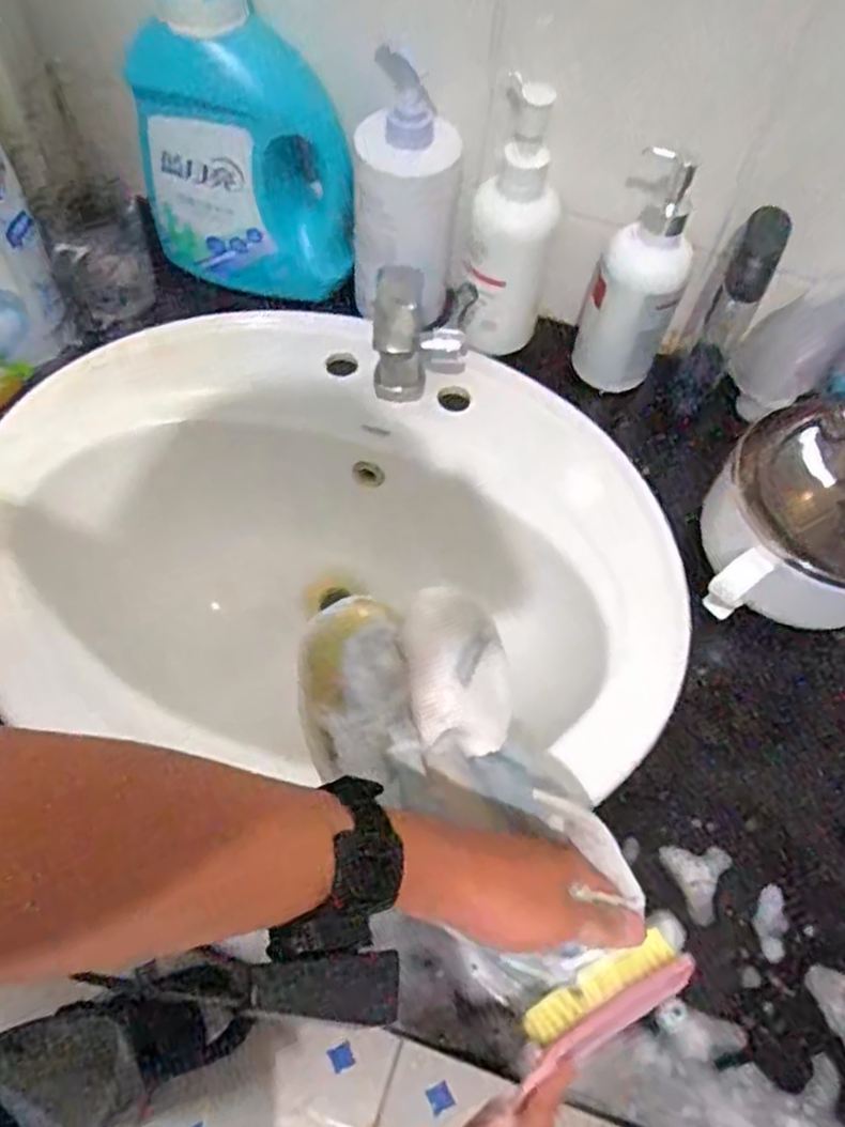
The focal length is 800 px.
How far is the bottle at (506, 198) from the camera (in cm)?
62.1
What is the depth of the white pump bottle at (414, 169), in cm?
64.1
